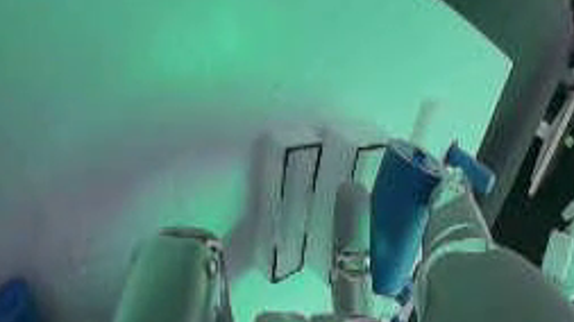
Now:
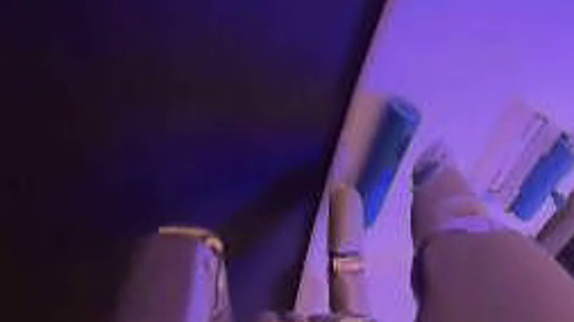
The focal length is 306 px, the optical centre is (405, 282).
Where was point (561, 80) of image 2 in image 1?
[343, 71]
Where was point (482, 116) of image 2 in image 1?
[196, 199]
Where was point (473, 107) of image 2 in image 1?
[167, 199]
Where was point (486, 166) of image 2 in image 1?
[261, 248]
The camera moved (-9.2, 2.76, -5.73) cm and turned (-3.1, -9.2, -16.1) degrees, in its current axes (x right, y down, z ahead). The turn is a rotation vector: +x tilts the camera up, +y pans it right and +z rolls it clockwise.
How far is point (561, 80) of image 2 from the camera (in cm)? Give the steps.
In image 1: (343, 71)
Lens distortion: too large to triangulate
Estimated depth: about 17.6 cm
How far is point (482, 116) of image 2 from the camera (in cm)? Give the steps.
In image 1: (196, 199)
Lens distortion: too large to triangulate
Estimated depth: about 15.9 cm
